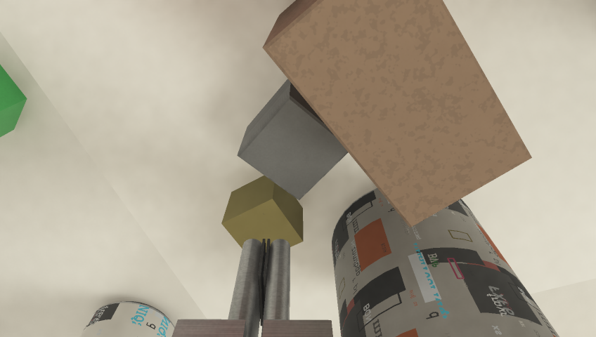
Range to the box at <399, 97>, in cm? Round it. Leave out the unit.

9

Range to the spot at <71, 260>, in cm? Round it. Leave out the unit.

21

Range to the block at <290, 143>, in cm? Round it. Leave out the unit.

14

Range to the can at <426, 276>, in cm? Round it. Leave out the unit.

12

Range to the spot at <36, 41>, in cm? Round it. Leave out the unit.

15

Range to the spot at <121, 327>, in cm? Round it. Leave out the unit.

20

